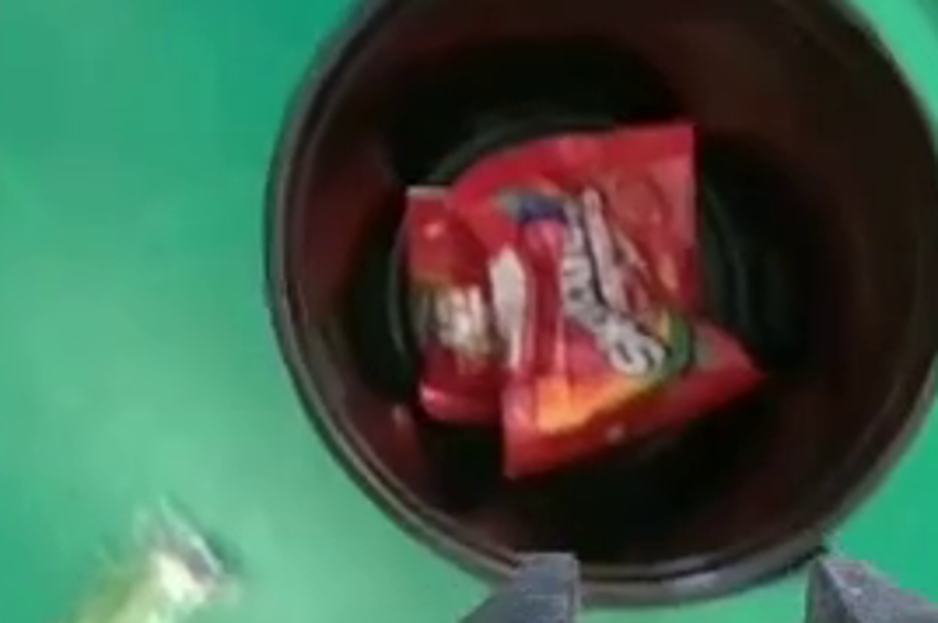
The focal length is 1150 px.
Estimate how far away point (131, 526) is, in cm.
33.4
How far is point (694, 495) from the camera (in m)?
0.30
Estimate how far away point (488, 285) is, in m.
0.32
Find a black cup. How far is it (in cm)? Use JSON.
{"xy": [848, 260], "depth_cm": 29.2}
